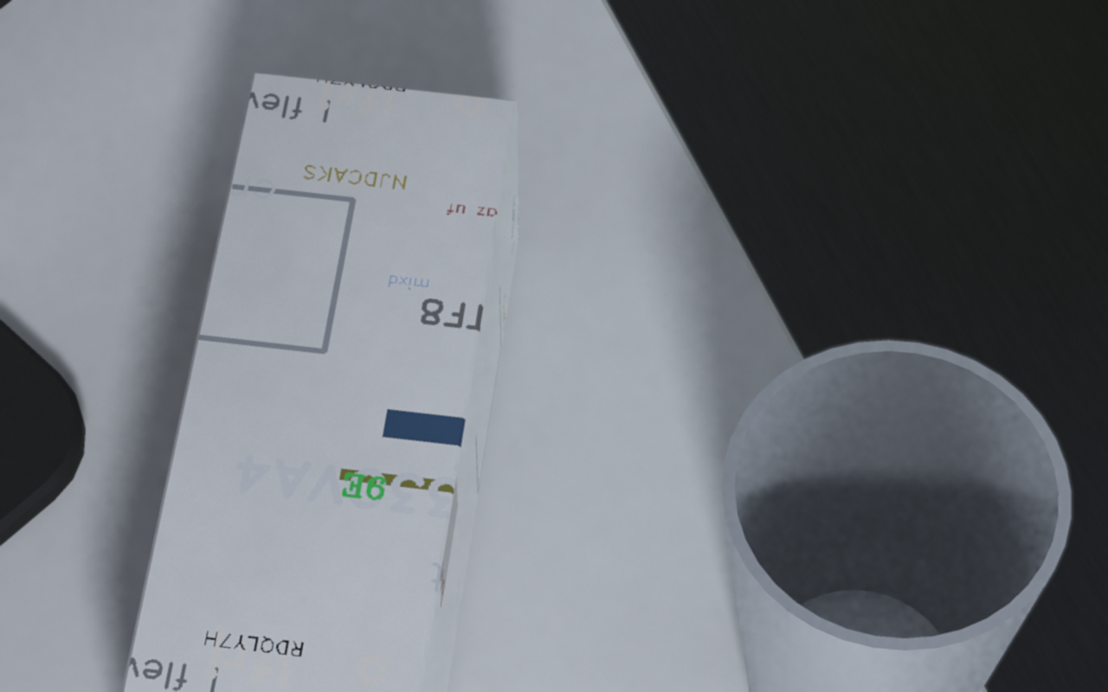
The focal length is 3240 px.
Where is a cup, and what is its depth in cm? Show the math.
Pixel: (889, 521)
Edge pixels: (724, 515), (1070, 515)
Size in the image = 1070 − 724 = 346 px
Physical size ≈ 8.0 cm
Distance = focal length × physical size / size in the image = 3240 × 8.0 / 346 = 74.9 cm
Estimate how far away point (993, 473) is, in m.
0.791
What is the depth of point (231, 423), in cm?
80.8
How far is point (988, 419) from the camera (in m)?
0.779
